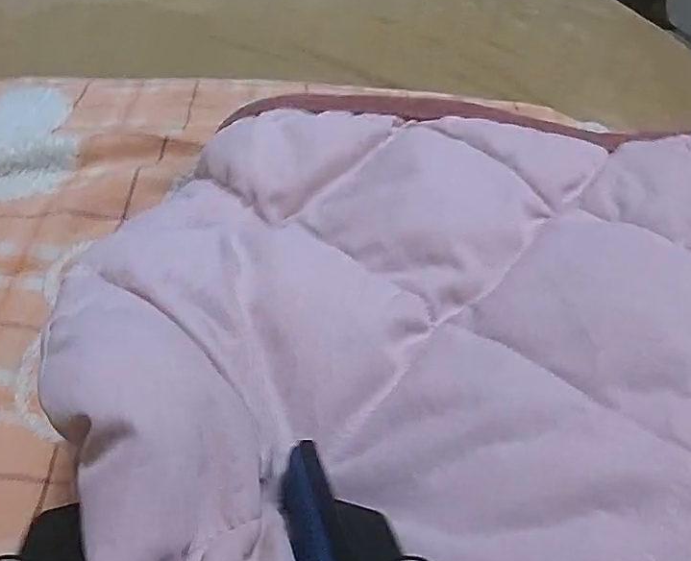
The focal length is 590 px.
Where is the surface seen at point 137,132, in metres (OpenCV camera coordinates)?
(-0.123, -0.093, 0.338)

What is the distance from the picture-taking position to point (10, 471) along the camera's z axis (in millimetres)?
167

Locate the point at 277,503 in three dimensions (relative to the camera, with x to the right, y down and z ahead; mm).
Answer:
(-12, 43, 109)

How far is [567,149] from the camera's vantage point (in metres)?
0.223

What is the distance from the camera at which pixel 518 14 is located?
0.805 metres

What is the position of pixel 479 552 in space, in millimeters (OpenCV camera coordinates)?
(32, 57, 117)

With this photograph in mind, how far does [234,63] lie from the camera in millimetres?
459

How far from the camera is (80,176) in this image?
29.5 cm

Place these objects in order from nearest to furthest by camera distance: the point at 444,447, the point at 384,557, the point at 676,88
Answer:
the point at 384,557 < the point at 444,447 < the point at 676,88

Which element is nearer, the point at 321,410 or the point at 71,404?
the point at 71,404

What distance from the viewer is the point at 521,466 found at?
13.0 centimetres

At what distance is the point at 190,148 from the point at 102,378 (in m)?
0.245

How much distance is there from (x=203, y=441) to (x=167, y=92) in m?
0.341

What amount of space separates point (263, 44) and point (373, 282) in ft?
1.347

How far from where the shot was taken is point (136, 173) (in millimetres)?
304

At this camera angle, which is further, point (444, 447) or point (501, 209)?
point (501, 209)

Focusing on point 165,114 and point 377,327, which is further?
point 165,114

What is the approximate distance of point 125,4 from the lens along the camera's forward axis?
578 mm

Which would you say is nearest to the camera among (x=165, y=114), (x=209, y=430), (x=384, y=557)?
(x=384, y=557)

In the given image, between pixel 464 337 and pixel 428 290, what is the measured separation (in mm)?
18

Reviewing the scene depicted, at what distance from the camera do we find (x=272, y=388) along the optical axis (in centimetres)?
13.7

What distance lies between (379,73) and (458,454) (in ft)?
1.358

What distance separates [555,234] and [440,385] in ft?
0.246
